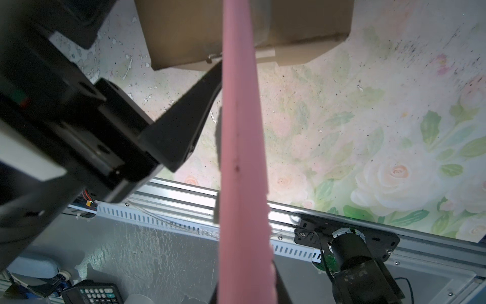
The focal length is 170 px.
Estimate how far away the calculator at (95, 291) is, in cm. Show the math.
Real span ≈ 16.6 cm
Edges: (62, 291), (119, 291)
Apparent span = 119 − 62 = 57 px
Depth = focal length × real span / apparent span = 170 × 16.6 / 57 = 49.5 cm
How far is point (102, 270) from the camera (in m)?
0.502
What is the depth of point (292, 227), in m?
0.370
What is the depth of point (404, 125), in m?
0.271
